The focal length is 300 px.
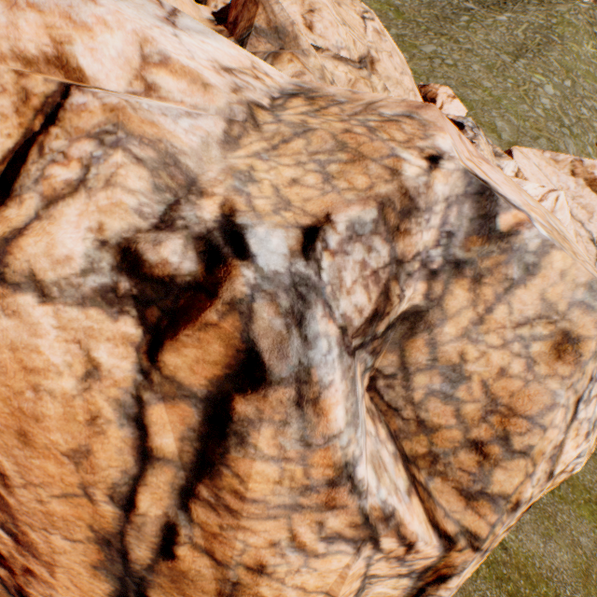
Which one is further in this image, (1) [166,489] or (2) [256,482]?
(1) [166,489]

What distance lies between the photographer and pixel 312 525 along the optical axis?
3422 mm

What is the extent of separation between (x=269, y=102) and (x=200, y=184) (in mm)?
1996

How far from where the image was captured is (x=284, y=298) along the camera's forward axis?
2.87m

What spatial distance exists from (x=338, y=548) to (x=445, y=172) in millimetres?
4735

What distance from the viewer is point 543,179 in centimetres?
1437

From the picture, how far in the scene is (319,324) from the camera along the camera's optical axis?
3.00 m

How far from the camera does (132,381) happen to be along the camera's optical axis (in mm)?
3252

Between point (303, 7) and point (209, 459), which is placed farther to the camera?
point (303, 7)

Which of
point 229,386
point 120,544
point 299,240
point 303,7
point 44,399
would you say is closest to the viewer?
point 229,386

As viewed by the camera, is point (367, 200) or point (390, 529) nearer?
point (367, 200)

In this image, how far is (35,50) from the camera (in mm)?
3486

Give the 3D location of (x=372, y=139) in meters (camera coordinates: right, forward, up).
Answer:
(0.94, 3.78, 2.01)

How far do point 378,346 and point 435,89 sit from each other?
784 inches

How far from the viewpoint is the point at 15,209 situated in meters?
3.27

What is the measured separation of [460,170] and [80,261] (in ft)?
14.5

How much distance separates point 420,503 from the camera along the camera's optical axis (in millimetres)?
3980

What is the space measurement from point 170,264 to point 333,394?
6.88 feet

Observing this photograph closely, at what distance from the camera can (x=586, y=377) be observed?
407cm

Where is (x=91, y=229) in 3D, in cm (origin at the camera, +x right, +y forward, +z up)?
(-210, 303, 70)

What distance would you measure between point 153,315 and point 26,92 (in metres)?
2.86

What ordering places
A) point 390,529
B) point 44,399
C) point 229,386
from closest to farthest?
point 229,386, point 44,399, point 390,529

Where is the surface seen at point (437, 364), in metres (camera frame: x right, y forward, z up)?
(1.90, 4.09, -0.90)
